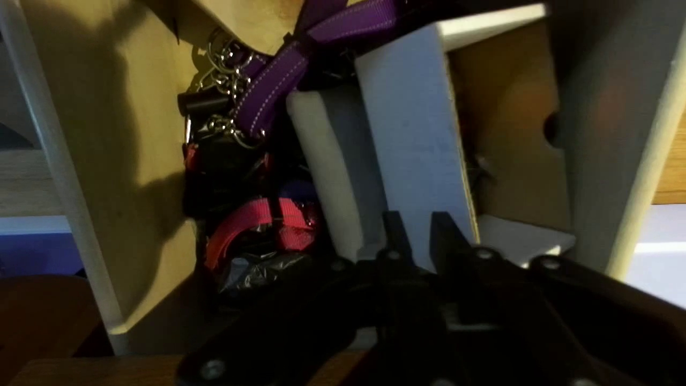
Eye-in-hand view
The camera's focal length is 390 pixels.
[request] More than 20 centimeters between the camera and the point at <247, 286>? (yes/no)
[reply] Yes.
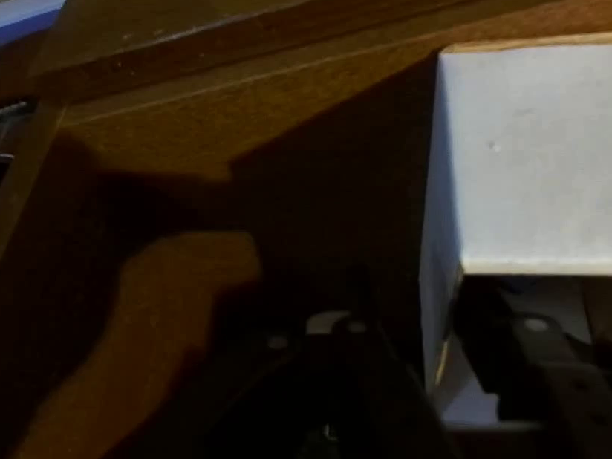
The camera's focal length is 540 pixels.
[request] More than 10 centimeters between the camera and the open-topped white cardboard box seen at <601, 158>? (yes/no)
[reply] Yes.
